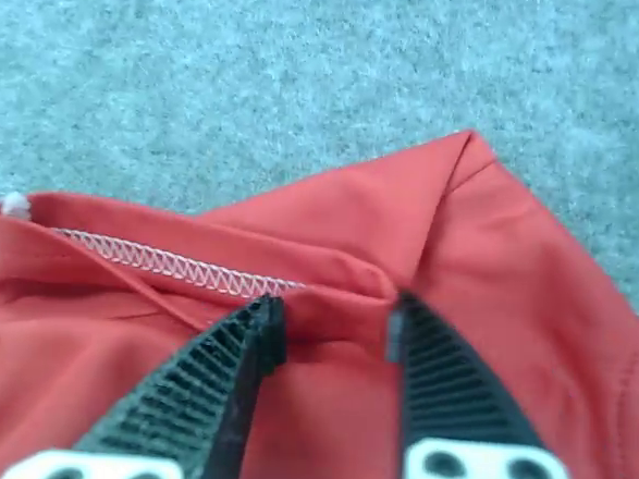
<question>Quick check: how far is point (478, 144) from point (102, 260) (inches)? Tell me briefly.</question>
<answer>Roughly 4.2 inches in a straight line.</answer>
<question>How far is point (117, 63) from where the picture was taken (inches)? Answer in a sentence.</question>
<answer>Its depth is about 6.1 inches.</answer>
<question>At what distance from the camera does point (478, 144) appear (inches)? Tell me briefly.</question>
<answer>Somewhere near 5.4 inches.</answer>
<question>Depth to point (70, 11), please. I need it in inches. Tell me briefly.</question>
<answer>About 6.3 inches from the camera.</answer>
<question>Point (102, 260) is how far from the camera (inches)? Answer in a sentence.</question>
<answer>It's 5.2 inches away.</answer>
